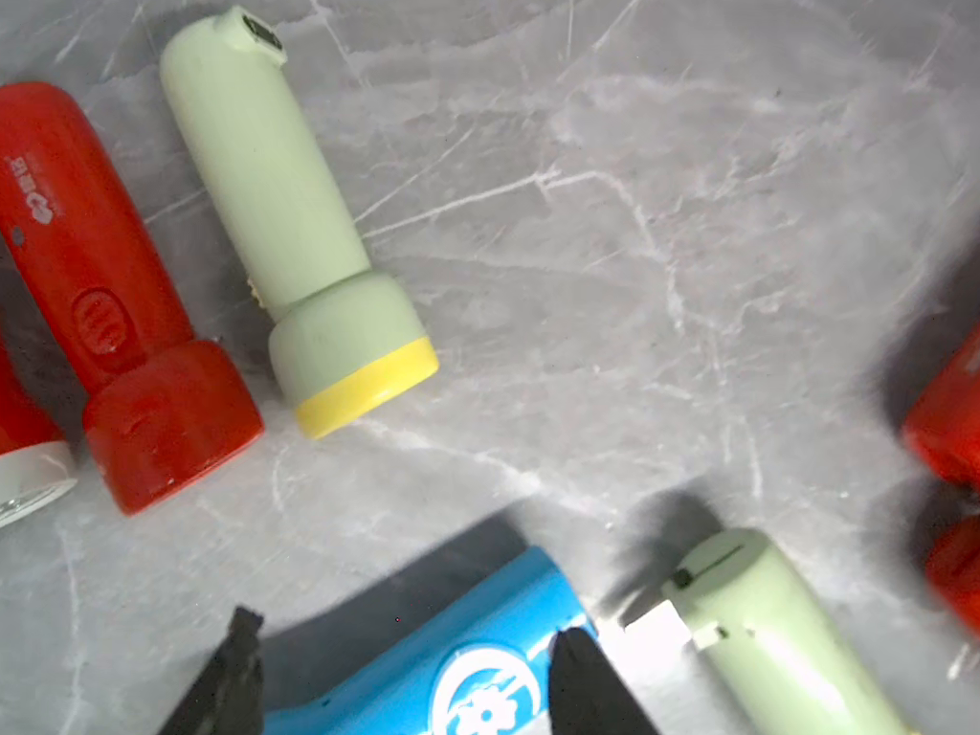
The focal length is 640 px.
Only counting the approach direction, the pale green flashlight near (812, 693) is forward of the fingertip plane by 2 in.
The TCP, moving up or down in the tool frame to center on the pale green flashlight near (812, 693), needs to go 4 in down.
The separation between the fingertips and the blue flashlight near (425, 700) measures 4 in.
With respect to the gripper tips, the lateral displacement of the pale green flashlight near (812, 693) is 5 in to the right.
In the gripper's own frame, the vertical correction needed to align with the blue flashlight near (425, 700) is 3 in down.
